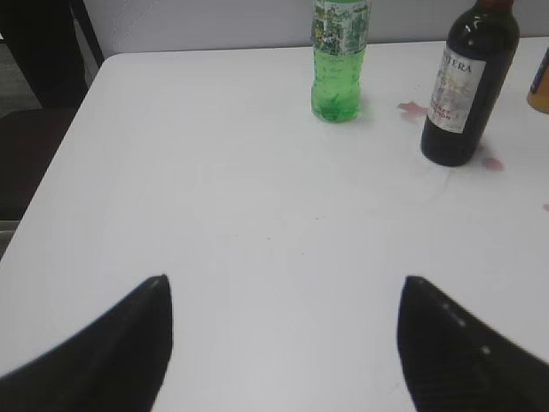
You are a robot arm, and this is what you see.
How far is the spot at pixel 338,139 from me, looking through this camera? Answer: around 55.6 cm
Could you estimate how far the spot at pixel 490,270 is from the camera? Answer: around 41.9 cm
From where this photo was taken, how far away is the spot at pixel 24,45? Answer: around 111.1 cm
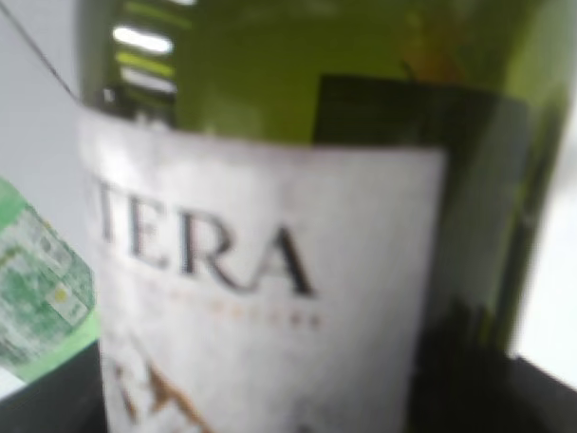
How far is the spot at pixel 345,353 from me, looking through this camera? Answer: around 6.1 cm
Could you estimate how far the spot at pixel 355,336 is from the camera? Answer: around 6.0 cm
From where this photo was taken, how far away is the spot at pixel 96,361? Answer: around 8.3 cm
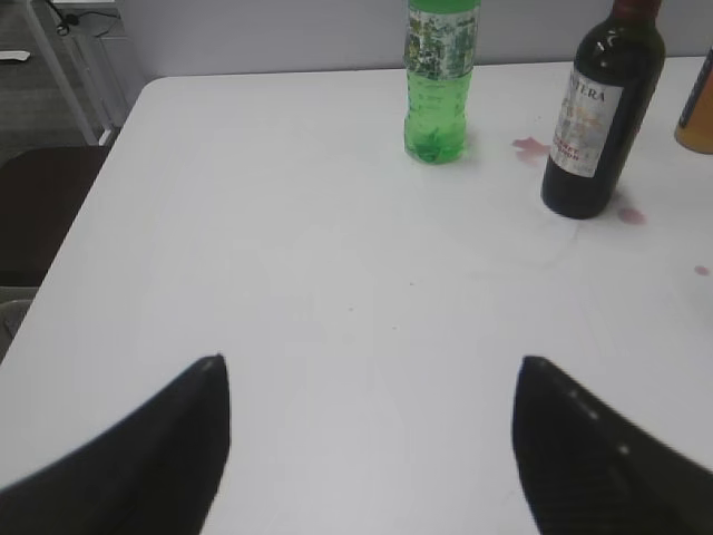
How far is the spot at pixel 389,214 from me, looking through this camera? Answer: around 53.4 cm
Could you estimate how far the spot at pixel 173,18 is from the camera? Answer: around 68.3 cm
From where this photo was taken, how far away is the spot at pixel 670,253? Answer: around 48.3 cm
